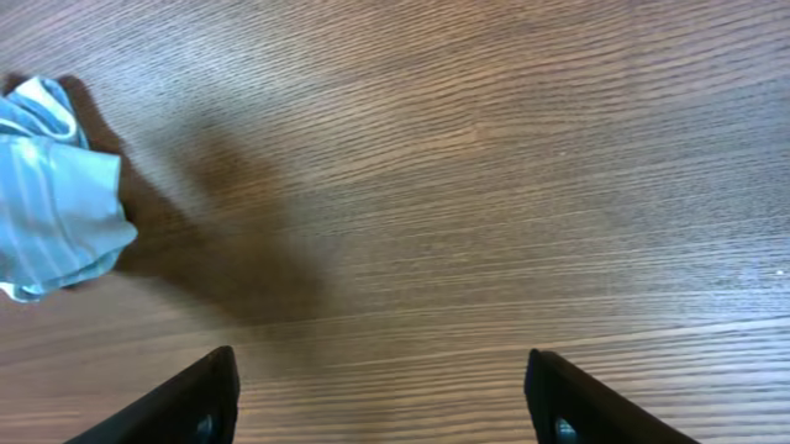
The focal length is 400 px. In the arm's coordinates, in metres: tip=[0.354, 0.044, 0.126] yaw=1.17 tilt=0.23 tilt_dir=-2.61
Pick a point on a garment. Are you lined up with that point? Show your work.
Garment: pixel (67, 232)
Where the gripper would land: (437, 213)
Error right in the picture ≈ -0.222 m
Error up in the picture ≈ -0.017 m
Picture right, in the arm's axes = (cos(yaw), sin(yaw)) = (cos(1.17), sin(1.17)) = (0.390, 0.921)
Picture up, in the arm's axes = (-sin(yaw), cos(yaw)) = (-0.921, 0.390)
Move = error right × picture right + error up × picture up = -0.222 × (0.390, 0.921) + (-0.017) × (-0.921, 0.390) = (-0.071, -0.211) m
Goal = tip + move = (0.354, 0.044) + (-0.071, -0.211) = (0.283, -0.167) m
Distance to move = √((-0.071)² + (-0.211)²) = 0.223 m
Lined up (within 0.02 m)? 0.223 ≥ 0.02, so no
